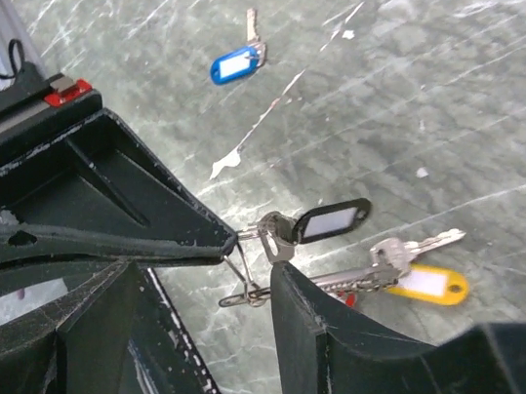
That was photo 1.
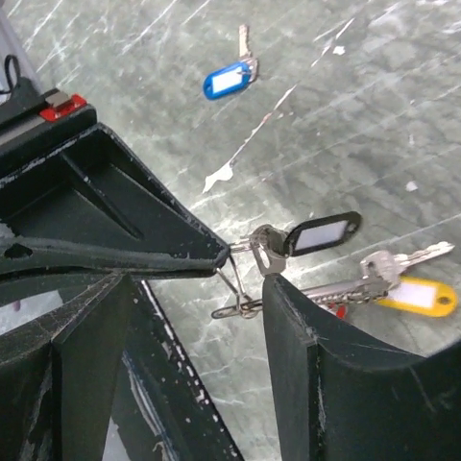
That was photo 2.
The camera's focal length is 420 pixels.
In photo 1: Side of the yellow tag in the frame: right.
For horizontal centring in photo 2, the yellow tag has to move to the left.
